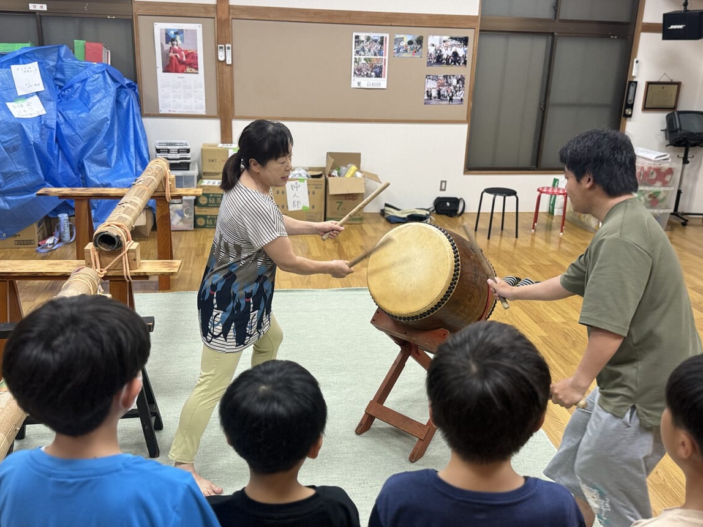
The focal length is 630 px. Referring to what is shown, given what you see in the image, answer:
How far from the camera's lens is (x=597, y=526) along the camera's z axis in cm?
229

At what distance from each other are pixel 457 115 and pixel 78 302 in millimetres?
5952

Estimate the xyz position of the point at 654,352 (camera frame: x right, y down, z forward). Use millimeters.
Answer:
(790, 232, 1664)

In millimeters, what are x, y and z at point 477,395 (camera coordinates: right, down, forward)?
(203, 214, 1028)

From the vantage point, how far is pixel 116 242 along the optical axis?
2.66 metres

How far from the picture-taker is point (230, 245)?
2.24m

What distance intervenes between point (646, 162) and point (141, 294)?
16.2 feet

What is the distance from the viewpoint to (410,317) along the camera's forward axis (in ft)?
7.87

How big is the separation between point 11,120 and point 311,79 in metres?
2.66

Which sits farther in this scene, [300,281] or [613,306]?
[300,281]

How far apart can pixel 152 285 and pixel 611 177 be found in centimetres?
353

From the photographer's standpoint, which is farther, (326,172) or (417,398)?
(326,172)

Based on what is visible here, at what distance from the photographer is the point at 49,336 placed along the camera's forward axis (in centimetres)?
93

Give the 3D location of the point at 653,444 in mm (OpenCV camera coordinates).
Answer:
(808, 486, 1709)

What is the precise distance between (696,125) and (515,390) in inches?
265

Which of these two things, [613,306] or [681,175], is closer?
[613,306]

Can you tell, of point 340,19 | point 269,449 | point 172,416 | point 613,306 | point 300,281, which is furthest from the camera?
point 340,19

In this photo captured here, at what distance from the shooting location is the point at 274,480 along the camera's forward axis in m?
1.08

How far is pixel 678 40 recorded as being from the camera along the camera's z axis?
258 inches

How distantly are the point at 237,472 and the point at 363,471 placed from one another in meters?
0.50

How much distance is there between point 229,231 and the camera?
221cm

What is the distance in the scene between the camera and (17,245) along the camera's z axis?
5.21 metres

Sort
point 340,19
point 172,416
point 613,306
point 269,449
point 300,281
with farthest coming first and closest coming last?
1. point 340,19
2. point 300,281
3. point 172,416
4. point 613,306
5. point 269,449
